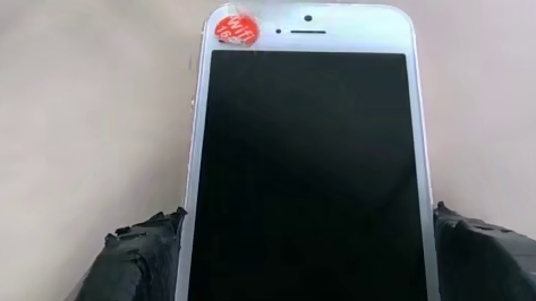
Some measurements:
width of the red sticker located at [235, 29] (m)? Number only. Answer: 0.011
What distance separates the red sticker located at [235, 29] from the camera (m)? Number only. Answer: 0.119
